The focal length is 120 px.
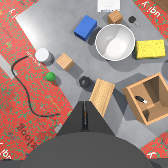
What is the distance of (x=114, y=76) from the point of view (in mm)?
416

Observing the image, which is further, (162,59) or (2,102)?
(2,102)

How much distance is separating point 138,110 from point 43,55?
1.206ft

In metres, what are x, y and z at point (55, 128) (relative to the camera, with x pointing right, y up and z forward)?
(-0.103, -0.160, 0.417)

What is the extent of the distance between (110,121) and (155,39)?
33.4 centimetres

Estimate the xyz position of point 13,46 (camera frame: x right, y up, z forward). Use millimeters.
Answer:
(-286, 154, 469)

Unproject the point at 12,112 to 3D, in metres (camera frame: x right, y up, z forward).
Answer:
(-0.270, -0.107, 0.439)

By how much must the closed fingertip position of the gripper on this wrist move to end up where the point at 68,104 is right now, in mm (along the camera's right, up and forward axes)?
(-58, -47, 286)

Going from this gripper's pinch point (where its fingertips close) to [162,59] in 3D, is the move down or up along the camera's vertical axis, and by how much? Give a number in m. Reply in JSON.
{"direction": "up", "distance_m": 0.116}

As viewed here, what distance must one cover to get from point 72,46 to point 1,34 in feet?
1.001

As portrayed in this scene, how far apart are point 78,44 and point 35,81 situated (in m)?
0.216

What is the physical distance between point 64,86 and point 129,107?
0.801ft

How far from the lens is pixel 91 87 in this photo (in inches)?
16.55

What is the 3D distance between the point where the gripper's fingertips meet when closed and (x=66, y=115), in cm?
30.2

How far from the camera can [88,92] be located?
41.9cm

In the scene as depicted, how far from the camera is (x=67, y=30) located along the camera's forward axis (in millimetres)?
454

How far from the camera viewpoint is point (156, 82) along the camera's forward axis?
1.177 ft

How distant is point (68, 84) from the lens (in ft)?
1.409

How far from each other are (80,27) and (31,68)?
0.239 meters

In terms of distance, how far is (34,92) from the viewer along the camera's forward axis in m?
0.440

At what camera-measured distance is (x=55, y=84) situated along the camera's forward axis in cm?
43.5

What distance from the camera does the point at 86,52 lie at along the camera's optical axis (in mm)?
436
